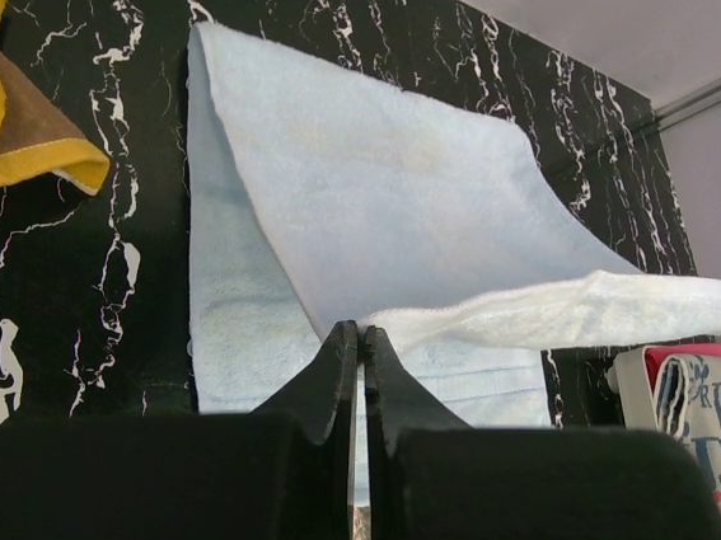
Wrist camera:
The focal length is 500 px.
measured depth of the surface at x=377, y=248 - 0.39 metres
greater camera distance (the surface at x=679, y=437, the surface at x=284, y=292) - The surface at x=679, y=437
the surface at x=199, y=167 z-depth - 0.33 metres
